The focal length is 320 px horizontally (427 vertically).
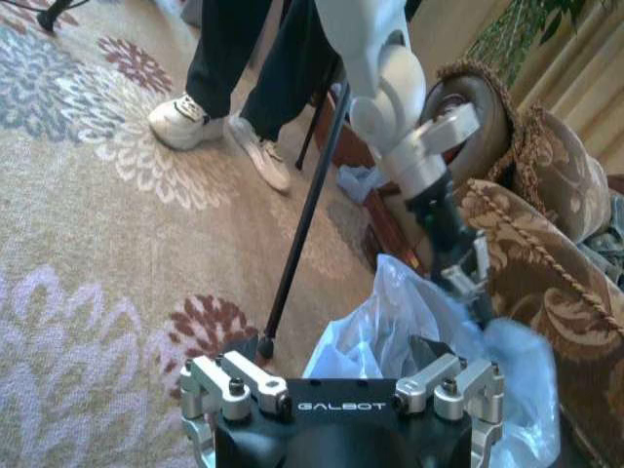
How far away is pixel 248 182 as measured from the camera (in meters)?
1.010

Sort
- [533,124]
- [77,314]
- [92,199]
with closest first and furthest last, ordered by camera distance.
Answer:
1. [77,314]
2. [92,199]
3. [533,124]

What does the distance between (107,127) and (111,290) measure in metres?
0.380

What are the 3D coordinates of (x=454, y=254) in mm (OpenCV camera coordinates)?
(182, 14, 412)

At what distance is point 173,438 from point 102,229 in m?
0.306

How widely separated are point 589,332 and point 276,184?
0.869m

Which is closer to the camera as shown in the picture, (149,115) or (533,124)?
(149,115)

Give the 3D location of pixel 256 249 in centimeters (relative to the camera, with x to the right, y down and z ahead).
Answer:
(-15.0, 1.6, 82.3)

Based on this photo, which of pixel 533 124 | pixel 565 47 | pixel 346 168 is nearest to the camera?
pixel 533 124

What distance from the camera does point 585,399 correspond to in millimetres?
621

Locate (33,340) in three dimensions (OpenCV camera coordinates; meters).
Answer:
(-0.348, 0.092, 0.390)

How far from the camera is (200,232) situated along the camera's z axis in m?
0.717

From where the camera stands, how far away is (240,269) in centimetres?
73.5

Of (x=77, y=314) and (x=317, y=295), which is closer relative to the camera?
(x=77, y=314)

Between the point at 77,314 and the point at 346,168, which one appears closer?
the point at 77,314

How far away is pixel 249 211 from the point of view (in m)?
0.908

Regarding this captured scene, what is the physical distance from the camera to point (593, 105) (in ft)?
6.991

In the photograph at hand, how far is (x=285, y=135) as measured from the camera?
1.523m

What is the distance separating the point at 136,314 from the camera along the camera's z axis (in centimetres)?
49.8

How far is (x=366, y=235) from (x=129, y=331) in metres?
0.923

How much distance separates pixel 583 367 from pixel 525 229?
261 millimetres

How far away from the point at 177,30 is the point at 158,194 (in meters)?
1.033

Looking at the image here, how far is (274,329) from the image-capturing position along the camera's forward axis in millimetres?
623
